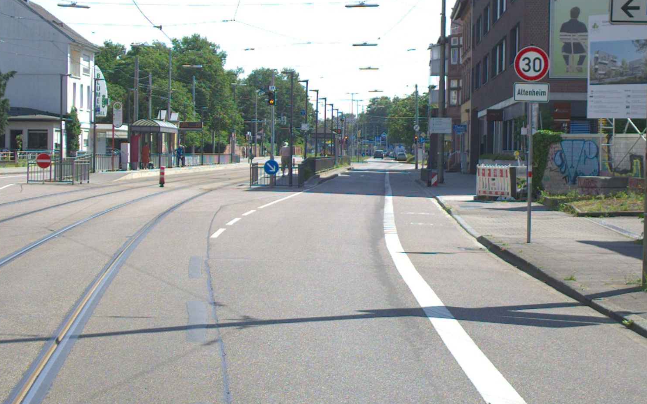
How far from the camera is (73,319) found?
13.1m

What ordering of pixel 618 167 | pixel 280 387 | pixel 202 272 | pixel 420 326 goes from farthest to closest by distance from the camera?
1. pixel 618 167
2. pixel 202 272
3. pixel 420 326
4. pixel 280 387

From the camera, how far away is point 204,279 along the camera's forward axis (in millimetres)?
17432

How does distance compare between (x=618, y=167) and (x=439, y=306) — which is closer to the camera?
(x=439, y=306)

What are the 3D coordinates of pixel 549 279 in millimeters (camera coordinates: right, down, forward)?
(2921, 999, 19364)

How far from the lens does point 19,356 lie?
10.7 meters

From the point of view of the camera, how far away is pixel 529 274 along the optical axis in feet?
66.5

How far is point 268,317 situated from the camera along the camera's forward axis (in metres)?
13.6

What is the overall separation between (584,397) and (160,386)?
9.01 ft

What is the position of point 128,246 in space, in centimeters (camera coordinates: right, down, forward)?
(-297, 68, 2270)

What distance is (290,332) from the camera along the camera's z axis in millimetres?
12514

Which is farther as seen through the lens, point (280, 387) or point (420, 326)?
point (420, 326)

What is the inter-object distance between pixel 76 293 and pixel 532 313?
467 cm

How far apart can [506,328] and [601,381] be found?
2962mm

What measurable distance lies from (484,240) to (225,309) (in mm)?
14274

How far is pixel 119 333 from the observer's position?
1213cm

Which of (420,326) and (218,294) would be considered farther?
(218,294)

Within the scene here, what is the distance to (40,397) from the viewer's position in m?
9.13

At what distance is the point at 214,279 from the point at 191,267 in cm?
147

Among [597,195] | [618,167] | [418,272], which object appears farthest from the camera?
[618,167]

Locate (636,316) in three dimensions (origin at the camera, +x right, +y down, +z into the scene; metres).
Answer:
(2.99, 1.09, 14.33)

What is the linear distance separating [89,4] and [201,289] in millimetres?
60886

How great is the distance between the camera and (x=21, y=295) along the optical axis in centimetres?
1506
